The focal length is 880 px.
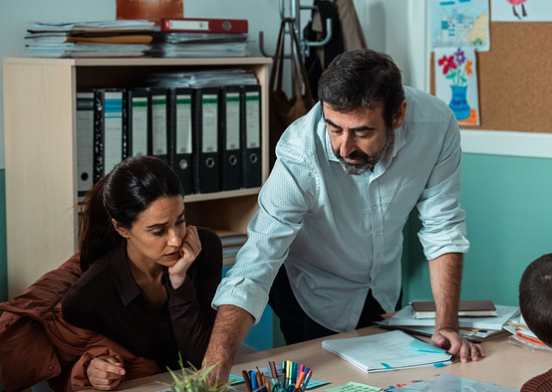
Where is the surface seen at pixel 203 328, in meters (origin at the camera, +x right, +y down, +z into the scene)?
(-0.17, 0.30, 2.03)

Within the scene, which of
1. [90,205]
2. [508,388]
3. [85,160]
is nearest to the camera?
[508,388]

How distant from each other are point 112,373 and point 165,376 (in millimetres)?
142

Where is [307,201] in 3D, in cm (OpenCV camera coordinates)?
(8, 1, 217)

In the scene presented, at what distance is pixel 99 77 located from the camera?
3.16 m

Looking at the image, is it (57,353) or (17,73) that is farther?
(17,73)

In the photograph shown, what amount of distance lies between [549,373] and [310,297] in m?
1.07

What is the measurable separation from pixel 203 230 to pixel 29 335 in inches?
19.7

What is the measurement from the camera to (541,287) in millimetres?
1424

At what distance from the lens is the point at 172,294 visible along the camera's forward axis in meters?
2.01

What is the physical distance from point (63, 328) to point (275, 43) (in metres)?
1.98

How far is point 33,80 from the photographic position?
280 centimetres

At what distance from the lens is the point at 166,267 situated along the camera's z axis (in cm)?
207

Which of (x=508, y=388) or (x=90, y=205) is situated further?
(x=90, y=205)

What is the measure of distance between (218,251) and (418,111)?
63cm

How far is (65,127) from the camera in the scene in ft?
8.92

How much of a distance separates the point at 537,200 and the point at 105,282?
6.13 ft

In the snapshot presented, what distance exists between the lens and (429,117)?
2290 mm

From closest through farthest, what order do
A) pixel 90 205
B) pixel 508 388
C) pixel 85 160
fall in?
pixel 508 388 → pixel 90 205 → pixel 85 160

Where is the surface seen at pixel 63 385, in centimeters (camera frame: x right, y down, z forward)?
(-47, 42, 196)

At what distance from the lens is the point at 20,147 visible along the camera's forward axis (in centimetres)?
287

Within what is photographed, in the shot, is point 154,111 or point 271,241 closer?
point 271,241

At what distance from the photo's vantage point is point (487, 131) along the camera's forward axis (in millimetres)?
3412
